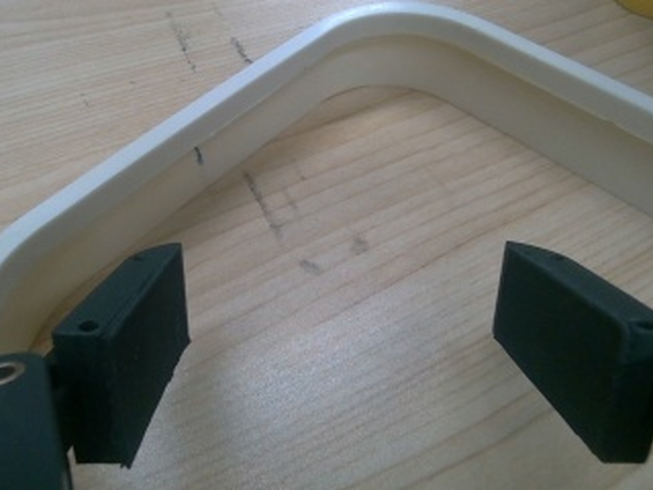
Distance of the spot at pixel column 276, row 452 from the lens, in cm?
approx. 10.4 centimetres
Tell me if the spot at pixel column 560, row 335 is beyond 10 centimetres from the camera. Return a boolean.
false
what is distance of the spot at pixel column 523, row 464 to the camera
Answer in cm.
approx. 10.7 centimetres
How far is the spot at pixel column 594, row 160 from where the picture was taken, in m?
approx. 0.148 metres
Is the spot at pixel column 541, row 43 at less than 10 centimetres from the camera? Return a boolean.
false
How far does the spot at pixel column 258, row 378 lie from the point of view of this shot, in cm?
approx. 11.2 centimetres
